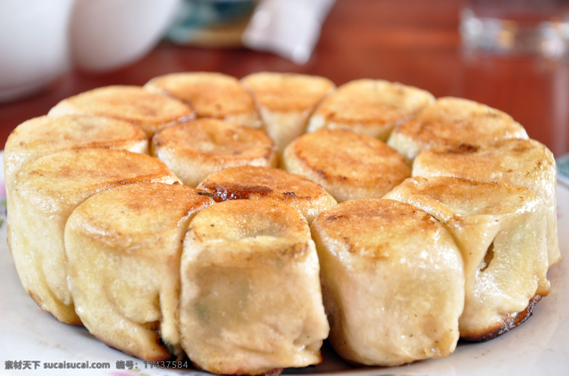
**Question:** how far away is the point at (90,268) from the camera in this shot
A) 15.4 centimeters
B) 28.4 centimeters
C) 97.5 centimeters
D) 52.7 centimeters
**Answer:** B) 28.4 centimeters

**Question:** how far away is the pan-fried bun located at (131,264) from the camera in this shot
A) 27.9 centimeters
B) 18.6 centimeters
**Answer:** A) 27.9 centimeters

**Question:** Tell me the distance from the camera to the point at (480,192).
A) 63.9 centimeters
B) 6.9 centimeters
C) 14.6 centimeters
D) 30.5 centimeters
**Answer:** D) 30.5 centimeters

